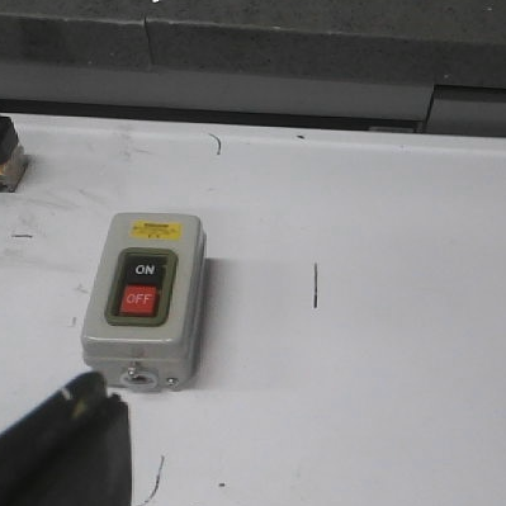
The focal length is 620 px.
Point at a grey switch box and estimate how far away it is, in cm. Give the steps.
Position in the image: (142, 316)
Endpoints: (136, 389), (150, 213)
Apparent size = sqrt((150 - 136)^2 + (389 - 213)^2) = 177 px
True size: about 10.6 cm
Distance from the camera = focal length * true size / apparent size = 620 * 10.6 / 177 = 37.1 cm
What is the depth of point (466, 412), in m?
0.371
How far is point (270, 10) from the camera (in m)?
0.472
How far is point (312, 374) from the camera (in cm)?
38.1
